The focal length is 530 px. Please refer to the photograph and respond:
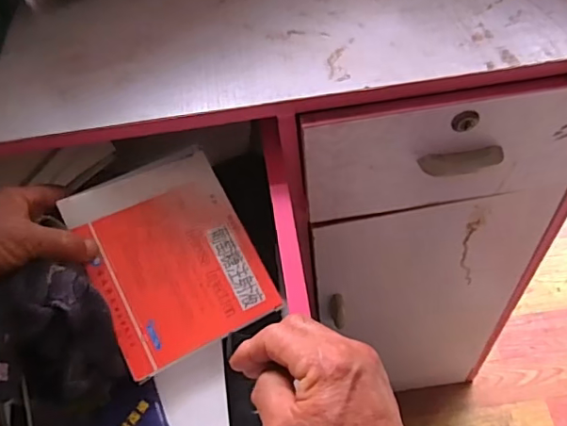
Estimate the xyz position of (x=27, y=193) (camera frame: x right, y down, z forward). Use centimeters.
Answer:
(-20.1, -1.5, 41.4)

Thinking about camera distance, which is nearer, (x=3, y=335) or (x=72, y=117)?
(x=3, y=335)

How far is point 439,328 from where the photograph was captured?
95.2cm

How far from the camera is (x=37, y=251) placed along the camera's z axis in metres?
0.381

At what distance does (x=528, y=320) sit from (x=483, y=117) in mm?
815

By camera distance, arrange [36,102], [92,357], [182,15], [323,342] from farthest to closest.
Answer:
[182,15], [36,102], [92,357], [323,342]

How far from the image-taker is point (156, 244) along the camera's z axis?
444mm

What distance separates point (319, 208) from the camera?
1.692ft

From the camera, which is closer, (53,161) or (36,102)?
(36,102)

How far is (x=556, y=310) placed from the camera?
111.4 centimetres

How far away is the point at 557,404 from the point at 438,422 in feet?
0.754

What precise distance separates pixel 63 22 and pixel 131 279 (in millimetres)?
276

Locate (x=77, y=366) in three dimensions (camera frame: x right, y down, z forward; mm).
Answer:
(-159, 118, 405)

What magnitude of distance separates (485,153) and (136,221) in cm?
31.3

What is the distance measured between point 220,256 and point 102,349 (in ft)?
0.391

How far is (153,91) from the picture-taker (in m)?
0.444

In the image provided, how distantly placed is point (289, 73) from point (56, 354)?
0.285 meters

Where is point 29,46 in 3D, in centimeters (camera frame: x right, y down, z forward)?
(-24.1, -15.8, 49.9)

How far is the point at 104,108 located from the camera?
44.1 cm

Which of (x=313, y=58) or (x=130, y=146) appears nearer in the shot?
(x=313, y=58)

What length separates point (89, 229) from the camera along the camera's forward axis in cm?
43.0

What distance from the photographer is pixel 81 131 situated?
431 millimetres

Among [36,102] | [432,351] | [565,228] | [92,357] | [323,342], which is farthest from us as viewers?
[565,228]
